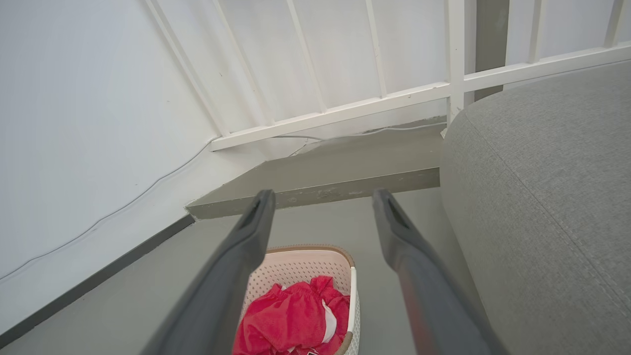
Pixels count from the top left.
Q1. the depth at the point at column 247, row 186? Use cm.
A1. It's about 95.5 centimeters away.

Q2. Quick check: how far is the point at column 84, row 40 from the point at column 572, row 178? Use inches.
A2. roughly 42.5 inches

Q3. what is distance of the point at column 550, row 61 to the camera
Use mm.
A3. Around 612 millimeters.

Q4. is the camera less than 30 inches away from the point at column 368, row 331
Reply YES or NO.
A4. YES.

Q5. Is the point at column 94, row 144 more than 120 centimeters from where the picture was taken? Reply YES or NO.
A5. NO.

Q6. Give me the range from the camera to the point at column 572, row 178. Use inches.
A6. The depth is 9.2 inches.

